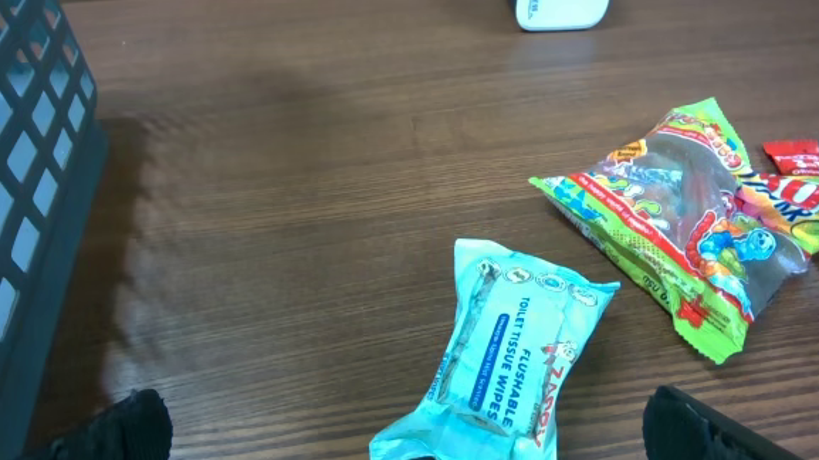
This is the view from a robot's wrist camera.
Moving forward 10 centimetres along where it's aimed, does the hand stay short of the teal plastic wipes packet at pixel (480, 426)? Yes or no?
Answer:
no
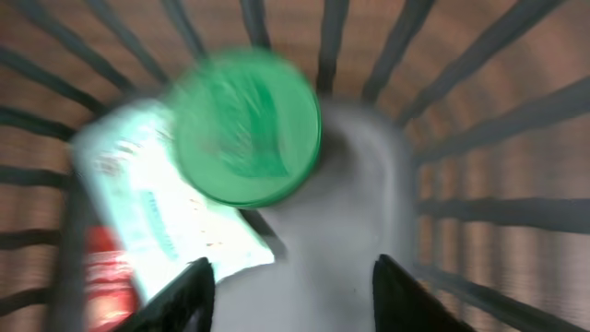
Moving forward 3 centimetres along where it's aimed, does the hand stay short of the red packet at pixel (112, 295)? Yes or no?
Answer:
yes
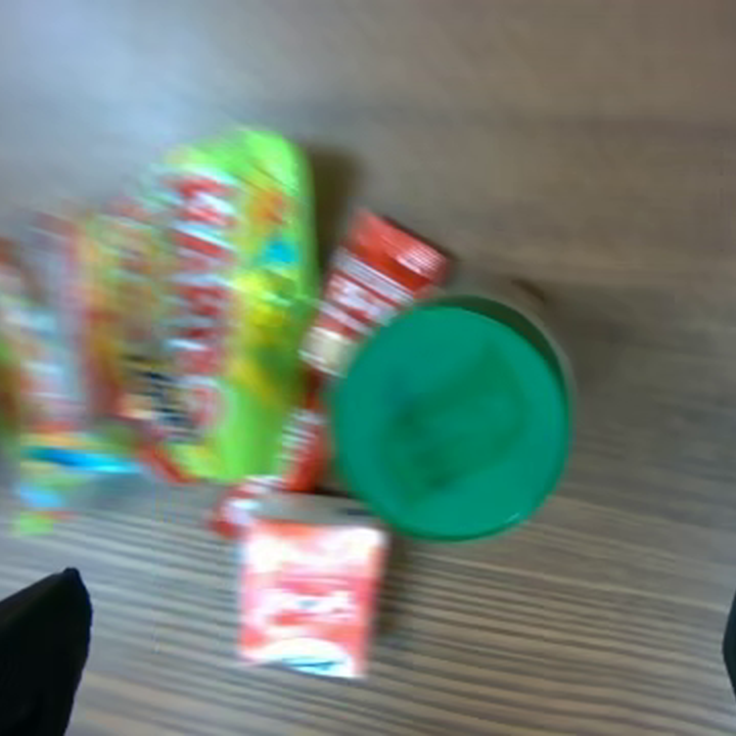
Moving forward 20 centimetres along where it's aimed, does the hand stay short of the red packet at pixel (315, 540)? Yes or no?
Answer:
no
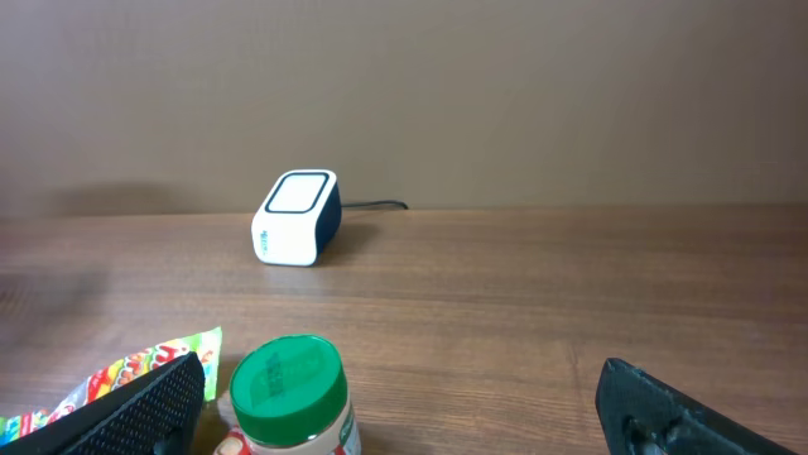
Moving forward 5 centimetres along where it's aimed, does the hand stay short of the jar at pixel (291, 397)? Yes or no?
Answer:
yes
